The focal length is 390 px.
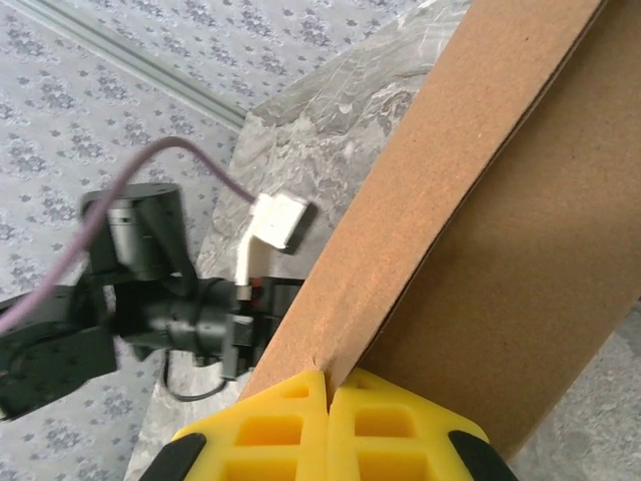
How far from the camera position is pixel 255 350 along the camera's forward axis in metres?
0.249

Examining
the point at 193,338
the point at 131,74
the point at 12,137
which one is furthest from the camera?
the point at 131,74

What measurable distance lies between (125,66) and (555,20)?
0.786m

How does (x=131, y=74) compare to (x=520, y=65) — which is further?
(x=131, y=74)

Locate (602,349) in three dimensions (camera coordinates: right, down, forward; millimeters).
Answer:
(140, 54, 193)

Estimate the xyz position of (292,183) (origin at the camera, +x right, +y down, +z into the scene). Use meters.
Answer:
(-0.038, -0.075, 0.512)

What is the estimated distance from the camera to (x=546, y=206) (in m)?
0.108

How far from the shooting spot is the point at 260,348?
247mm

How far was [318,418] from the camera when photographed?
68 mm

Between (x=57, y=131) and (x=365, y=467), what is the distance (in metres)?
0.756

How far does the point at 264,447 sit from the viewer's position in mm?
60

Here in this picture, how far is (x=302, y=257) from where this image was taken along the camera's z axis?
1.428 feet

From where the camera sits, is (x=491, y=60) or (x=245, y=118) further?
(x=245, y=118)

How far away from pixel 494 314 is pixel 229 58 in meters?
0.658

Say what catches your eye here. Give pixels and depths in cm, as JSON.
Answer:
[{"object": "thin cardboard wall", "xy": [421, 199], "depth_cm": 8.4}]

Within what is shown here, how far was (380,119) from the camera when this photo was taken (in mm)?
409

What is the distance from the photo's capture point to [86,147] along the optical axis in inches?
25.98

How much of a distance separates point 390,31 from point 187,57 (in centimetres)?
39.2
